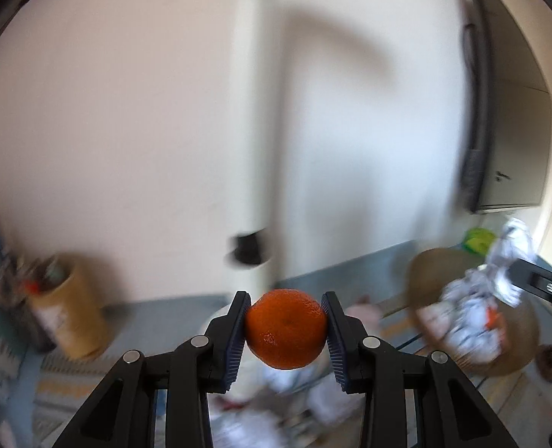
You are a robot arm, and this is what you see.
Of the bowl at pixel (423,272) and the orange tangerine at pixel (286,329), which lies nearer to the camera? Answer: the orange tangerine
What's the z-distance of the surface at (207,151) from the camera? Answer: 23.6 cm
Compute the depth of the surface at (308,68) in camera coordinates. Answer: 22.5 cm
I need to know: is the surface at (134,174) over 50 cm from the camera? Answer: no
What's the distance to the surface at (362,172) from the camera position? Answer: 30.8 cm
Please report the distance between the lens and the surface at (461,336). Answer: 20.6 cm
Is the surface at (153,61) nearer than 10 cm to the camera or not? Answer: no
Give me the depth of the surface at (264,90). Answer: 19.1 cm
